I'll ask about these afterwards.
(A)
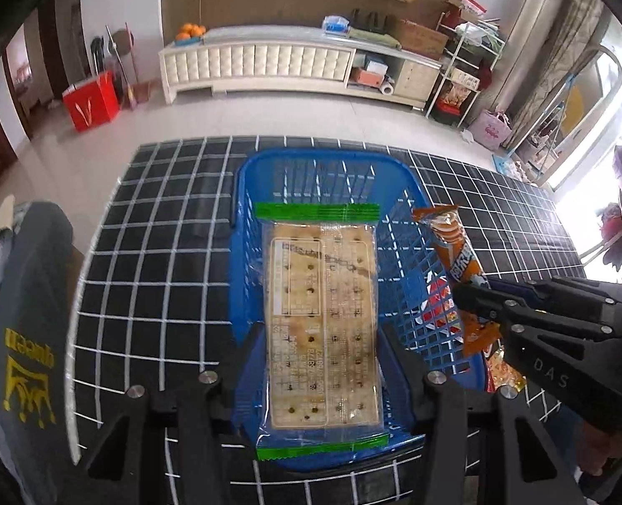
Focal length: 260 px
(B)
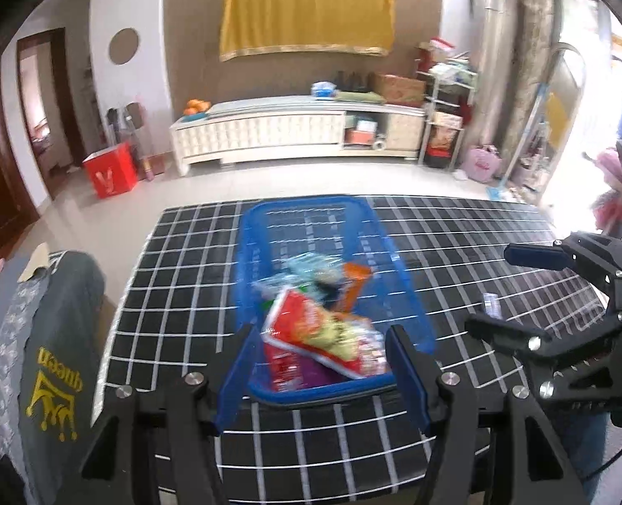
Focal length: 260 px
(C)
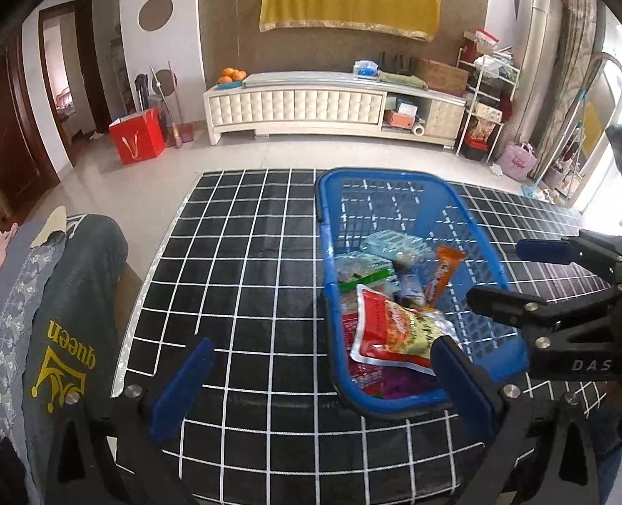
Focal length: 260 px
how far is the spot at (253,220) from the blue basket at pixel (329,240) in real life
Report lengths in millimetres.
About 238 millimeters
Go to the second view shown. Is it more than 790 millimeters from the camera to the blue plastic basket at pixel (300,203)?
Nope
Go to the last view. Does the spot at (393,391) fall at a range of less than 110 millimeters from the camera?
Nope
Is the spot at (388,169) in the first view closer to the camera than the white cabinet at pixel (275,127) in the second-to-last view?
Yep
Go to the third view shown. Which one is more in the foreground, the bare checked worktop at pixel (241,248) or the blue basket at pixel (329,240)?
The blue basket
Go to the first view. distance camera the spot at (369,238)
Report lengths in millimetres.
About 132 millimeters
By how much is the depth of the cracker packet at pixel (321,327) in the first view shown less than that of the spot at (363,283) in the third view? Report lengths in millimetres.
158 millimeters
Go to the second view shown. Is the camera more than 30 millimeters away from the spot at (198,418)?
Yep
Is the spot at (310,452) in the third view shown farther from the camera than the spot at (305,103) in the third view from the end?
Nope
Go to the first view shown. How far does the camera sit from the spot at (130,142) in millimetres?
About 1043 millimeters
